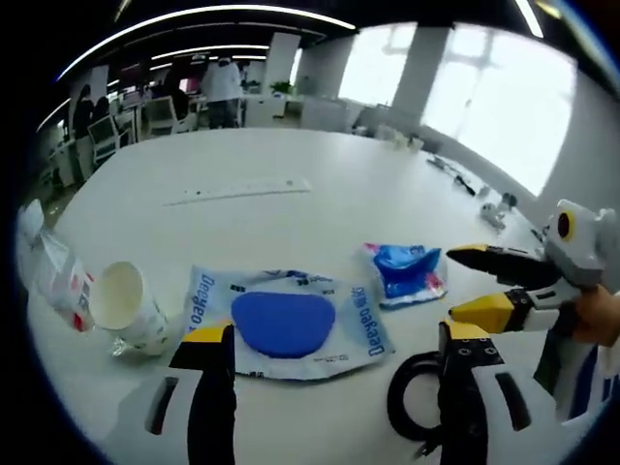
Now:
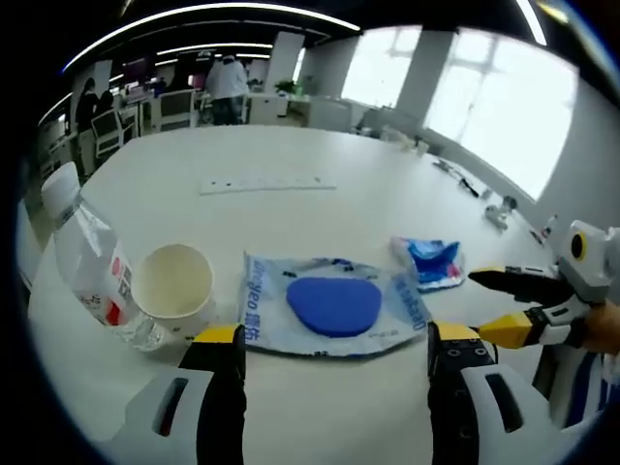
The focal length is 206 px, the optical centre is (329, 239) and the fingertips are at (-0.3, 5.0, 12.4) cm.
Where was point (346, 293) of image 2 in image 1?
[294, 310]
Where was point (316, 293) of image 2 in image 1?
[262, 309]
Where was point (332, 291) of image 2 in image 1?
[280, 307]
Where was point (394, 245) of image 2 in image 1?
[361, 254]
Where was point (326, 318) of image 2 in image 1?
[270, 337]
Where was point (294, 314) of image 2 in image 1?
[238, 331]
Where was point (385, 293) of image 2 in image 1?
[340, 310]
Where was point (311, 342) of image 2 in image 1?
[251, 361]
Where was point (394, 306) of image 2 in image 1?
[350, 326]
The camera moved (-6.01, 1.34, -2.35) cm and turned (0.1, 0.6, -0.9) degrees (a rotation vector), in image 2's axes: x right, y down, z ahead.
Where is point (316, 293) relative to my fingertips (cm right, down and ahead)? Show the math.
In image 1: (262, 309)
Lens distortion: too large to triangulate
Depth ≈ 22.0 cm
Right of the camera ≈ -1.5 cm
Down from the camera ≈ 5.9 cm
Offset = (right, down, depth) − fingertips = (-1.5, 5.9, 22.0) − (-0.3, 5.0, 12.4) = (-1.2, 0.9, 9.6) cm
Would the fingertips close on that exact spot? no
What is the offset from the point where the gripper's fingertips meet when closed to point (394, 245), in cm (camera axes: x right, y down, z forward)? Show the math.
In image 1: (361, 254)
Lens distortion: small
With the camera's turn undone = (361, 254) rotated by (-0.1, -0.6, 0.9) degrees = (359, 255)
Shift in x = 359 − 394 = -35 px
Pixels from centre = 359 − 329 = 30 px
Depth = (focal length × move right − pixels from centre × move ahead) ÷ shift = (206 × (-6.01) − 30 × (-2.35)) ÷ (-35) = (-1238.06 − (-70.5)) ÷ (-35) = -1167.56 ÷ (-35) = 33.4 cm
Right of the camera ≈ 10.9 cm
Down from the camera ≈ 1.1 cm
Offset = (right, down, depth) − fingertips = (10.9, 1.1, 33.4) − (-0.3, 5.0, 12.4) = (11.2, -3.9, 21.0) cm
Would the fingertips close on that exact spot? no
